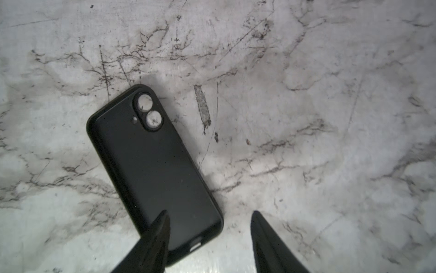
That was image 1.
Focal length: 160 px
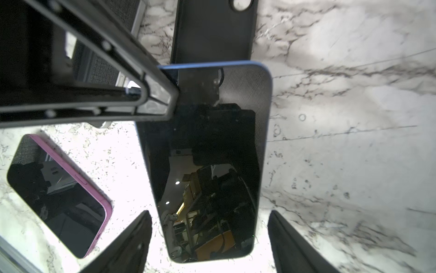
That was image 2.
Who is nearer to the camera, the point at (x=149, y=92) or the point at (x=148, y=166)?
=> The point at (x=149, y=92) is closest.
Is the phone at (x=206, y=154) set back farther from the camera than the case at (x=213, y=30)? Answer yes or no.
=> No
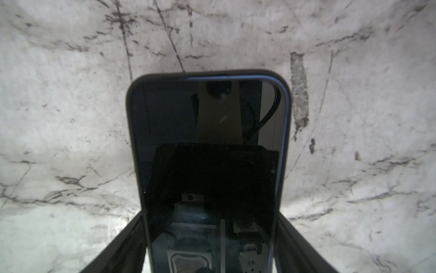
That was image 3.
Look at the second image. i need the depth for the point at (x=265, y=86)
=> Somewhere near 7.8 centimeters.
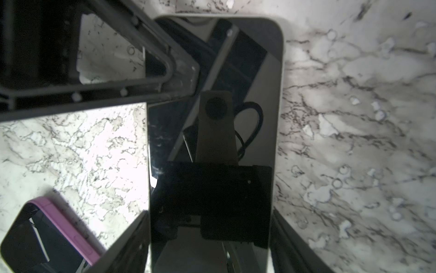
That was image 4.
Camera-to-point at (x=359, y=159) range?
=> It's about 9.0 centimeters away.
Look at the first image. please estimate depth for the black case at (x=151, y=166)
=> Estimated at 15.0 centimeters.
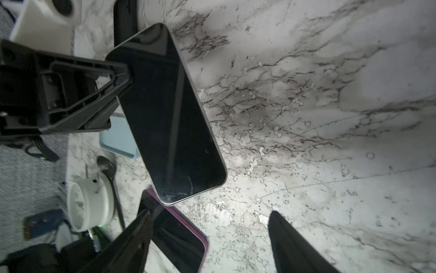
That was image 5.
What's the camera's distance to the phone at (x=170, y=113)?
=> Roughly 13.8 centimeters from the viewpoint.
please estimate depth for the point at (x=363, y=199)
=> I'd estimate 14.5 centimeters.
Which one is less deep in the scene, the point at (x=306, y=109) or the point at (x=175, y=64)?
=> The point at (x=175, y=64) is nearer.
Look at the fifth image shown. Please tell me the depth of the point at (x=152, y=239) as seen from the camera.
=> I'd estimate 26.9 centimeters.
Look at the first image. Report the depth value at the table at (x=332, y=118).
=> 15.3 centimeters or so.
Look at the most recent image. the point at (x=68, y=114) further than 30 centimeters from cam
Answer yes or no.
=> No
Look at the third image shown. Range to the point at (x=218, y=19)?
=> About 7.9 centimeters from the camera.
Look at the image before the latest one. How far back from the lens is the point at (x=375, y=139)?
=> Close to 8.8 centimeters.
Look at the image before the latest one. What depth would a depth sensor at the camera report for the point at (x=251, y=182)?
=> The depth is 8.6 centimeters.
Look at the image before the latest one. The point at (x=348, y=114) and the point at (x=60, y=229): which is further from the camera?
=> Farther: the point at (x=60, y=229)
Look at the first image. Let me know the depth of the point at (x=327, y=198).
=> It's 15.2 centimeters away.
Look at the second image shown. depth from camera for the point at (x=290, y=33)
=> Roughly 13.2 centimeters from the viewpoint.
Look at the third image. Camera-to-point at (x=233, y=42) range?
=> Looks like 8.2 centimeters.
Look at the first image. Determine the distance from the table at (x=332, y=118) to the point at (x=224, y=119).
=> Around 10.2 centimeters, point to point.
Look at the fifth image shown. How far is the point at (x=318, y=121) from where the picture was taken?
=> I'd say 15.9 centimeters.
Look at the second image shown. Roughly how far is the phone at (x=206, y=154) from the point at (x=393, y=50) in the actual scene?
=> ~15.7 centimeters
